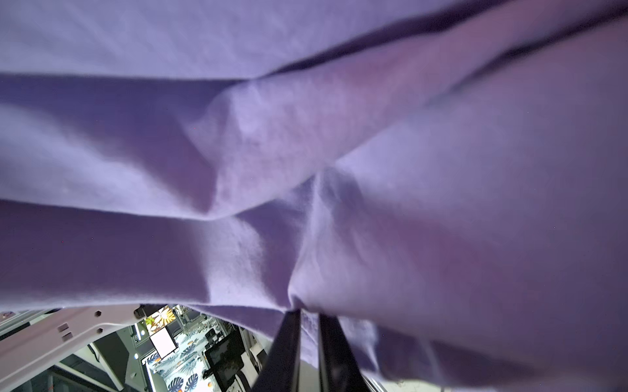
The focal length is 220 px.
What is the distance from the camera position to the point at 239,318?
0.369 feet

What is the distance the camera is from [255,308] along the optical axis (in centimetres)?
10.9

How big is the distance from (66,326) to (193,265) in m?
0.27

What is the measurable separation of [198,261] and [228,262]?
1.3 cm

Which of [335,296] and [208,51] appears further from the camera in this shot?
[335,296]

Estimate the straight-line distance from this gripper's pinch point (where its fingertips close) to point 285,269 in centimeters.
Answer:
2.2

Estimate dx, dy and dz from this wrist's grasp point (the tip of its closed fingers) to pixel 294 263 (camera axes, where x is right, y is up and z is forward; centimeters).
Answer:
(-0.7, 2.1, 0.2)

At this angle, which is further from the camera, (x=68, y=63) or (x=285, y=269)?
(x=285, y=269)

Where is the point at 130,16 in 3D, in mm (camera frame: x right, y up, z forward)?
(-35, 32, 43)

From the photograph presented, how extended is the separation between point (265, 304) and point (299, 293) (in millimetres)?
21

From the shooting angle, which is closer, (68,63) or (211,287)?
(68,63)

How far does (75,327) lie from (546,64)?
39.0 centimetres

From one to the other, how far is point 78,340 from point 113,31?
336 mm

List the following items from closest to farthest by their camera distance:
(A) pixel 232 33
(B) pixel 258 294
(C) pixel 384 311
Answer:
(A) pixel 232 33, (C) pixel 384 311, (B) pixel 258 294

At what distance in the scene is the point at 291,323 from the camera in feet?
0.26

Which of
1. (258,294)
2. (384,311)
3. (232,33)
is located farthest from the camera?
(258,294)

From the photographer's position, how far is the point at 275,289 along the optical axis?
0.320 ft

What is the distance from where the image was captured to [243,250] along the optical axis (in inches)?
3.79

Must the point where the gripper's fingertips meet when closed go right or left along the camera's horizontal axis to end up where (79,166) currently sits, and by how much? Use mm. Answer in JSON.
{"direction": "left", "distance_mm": 57}

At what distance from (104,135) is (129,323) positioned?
30.1 centimetres

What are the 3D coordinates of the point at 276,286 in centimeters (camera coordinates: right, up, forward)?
(-1.4, -3.9, 9.8)

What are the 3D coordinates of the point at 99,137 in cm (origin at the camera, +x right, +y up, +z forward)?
(-4.9, 1.2, 5.2)

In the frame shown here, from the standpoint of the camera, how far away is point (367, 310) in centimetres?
8.0

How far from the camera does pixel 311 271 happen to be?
0.09 m

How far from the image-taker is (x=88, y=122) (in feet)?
0.17

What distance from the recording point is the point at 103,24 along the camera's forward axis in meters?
0.04
